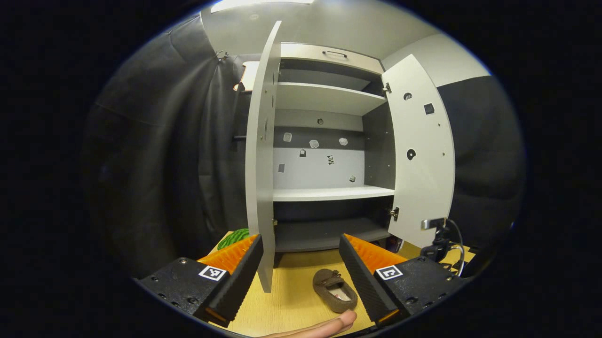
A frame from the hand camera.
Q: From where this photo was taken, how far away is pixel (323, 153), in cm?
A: 75.0 centimetres from the camera.
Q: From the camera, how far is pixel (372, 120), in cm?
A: 65.9 centimetres, roughly.
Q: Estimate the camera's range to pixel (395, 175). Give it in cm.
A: Roughly 50.4 centimetres.
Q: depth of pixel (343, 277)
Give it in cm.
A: Roughly 36.6 centimetres.
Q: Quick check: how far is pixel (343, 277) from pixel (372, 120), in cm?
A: Estimated: 78.3 centimetres.
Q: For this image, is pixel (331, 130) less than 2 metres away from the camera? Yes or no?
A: yes
